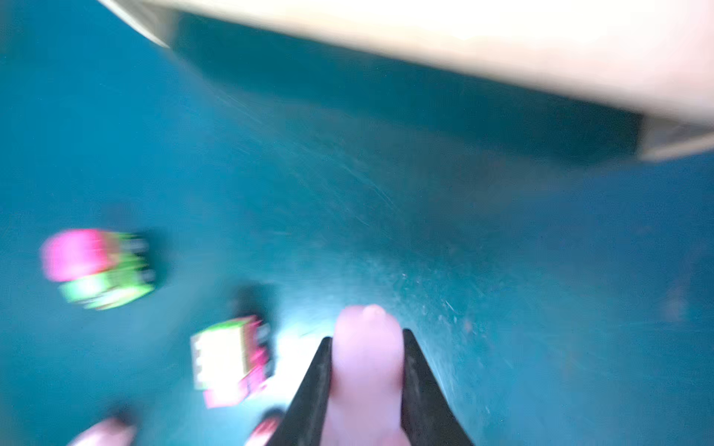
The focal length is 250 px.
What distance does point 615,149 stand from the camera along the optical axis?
177mm

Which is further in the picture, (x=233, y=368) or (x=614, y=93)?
(x=233, y=368)

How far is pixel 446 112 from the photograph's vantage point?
186mm

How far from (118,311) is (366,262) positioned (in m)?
0.191

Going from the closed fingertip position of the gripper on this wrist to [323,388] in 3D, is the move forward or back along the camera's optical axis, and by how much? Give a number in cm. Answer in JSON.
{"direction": "back", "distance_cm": 2.1}

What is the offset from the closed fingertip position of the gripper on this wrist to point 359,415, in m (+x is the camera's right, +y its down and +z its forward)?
(0.001, 0.008, -0.021)

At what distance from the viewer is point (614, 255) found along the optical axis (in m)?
0.172

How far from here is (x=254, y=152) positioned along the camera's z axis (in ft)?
0.631

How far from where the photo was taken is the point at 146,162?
0.197 metres

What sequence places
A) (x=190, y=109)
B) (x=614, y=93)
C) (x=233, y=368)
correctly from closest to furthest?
(x=614, y=93) < (x=233, y=368) < (x=190, y=109)

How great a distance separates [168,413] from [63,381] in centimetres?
8.5

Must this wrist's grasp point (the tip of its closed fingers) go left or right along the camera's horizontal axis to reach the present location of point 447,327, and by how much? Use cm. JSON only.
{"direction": "right", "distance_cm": 6.2}

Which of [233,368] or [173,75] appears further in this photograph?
[173,75]

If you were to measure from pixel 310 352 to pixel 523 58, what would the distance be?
0.692 ft

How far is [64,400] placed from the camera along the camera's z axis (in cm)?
18.6

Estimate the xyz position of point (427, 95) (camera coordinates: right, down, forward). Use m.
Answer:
(0.051, -0.076, 0.188)

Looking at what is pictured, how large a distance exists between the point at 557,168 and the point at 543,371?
131 mm

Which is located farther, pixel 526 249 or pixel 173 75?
pixel 173 75

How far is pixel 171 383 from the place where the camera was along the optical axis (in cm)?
18.2

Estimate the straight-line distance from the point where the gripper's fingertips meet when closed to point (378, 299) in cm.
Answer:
8.6

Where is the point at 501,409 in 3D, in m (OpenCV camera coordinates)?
(0.095, 0.129, 0.168)

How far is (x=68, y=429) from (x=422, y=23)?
34.7 centimetres

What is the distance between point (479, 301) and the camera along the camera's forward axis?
17.4cm

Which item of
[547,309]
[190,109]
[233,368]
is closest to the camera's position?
[233,368]

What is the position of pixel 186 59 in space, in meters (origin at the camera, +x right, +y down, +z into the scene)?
(-0.139, -0.109, 0.202)

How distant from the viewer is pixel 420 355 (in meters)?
0.081

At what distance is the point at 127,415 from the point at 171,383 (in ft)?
0.126
